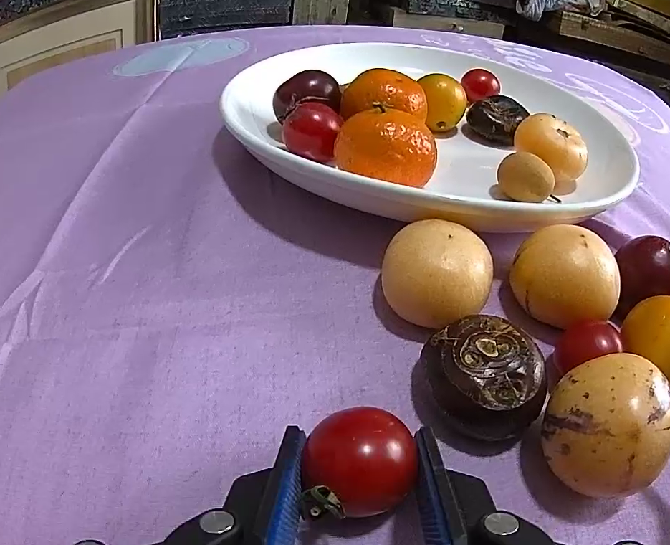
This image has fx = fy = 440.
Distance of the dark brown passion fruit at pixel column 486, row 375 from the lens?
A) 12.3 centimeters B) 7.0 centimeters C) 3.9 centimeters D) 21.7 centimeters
A)
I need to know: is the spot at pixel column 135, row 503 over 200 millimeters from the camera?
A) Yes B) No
B)
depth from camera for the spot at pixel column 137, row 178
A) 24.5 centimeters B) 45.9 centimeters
A)
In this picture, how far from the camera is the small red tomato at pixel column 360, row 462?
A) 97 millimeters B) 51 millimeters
A)
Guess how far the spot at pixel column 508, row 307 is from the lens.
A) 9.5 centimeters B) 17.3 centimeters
B)
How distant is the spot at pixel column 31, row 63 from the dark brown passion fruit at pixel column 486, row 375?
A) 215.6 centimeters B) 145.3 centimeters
B)
